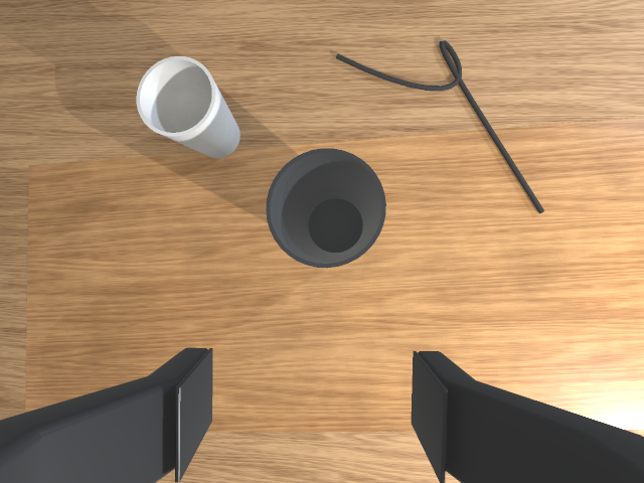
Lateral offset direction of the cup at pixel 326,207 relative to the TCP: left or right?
The answer is right.
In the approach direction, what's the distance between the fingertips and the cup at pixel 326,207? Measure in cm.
27.3cm forward.
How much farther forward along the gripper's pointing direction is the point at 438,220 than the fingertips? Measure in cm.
Something like 26.3cm.
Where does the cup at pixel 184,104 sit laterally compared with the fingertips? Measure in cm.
Close to 12.2cm to the left.
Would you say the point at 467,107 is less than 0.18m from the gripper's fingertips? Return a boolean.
false
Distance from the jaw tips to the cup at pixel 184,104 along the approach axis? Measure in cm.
About 26.0cm, forward only.
